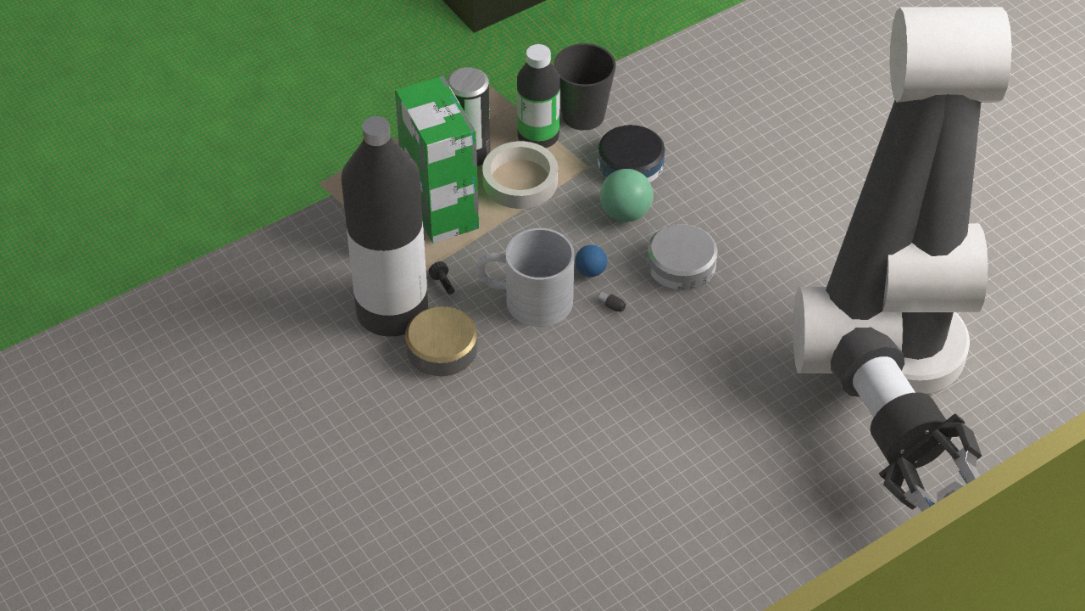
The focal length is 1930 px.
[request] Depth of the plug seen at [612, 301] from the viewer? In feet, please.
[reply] It's roughly 8 ft from the lens.
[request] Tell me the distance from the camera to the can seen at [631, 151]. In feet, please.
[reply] The camera is 8 ft from the can seen at [631, 151].
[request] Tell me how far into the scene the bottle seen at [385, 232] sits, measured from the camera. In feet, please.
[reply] Looks like 7 ft.
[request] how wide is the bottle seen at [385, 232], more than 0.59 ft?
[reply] No.
